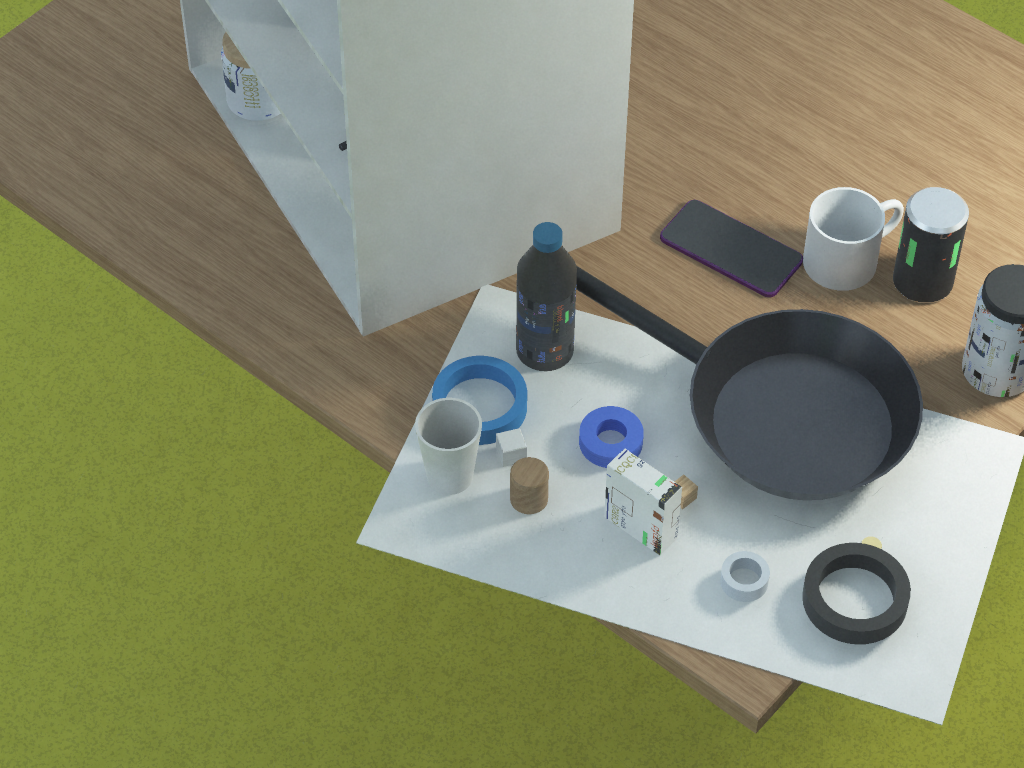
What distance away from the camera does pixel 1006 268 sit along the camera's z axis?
2596mm

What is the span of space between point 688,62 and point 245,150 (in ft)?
1.74

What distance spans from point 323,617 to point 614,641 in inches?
15.55

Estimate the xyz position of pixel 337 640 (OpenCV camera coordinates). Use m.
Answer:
(-0.235, 0.345, 3.404)

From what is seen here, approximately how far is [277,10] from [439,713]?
3.403 ft

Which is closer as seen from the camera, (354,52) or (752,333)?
(354,52)

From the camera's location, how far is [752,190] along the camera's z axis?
9.332 ft

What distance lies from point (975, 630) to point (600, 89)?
1161mm

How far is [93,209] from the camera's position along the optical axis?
2823 millimetres

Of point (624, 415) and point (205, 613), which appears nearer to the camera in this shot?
point (624, 415)

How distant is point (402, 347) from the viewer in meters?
2.70

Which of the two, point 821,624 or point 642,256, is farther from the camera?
point 642,256

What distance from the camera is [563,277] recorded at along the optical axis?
8.461 ft

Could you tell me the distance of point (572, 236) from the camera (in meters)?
2.77

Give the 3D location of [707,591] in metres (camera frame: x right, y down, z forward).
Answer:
(0.194, 0.206, 2.514)

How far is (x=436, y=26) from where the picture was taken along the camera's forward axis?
2414 millimetres

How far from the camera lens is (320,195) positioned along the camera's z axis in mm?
2826
